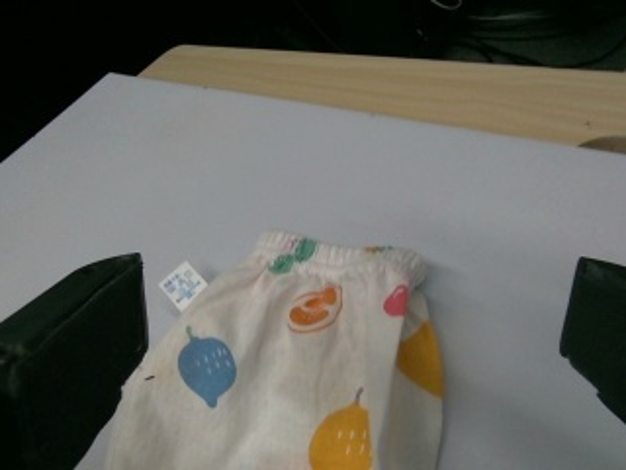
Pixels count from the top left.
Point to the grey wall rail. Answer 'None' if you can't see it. None
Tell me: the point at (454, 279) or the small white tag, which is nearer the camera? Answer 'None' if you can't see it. The point at (454, 279) is the nearer one.
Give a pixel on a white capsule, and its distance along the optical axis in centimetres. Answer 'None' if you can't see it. None
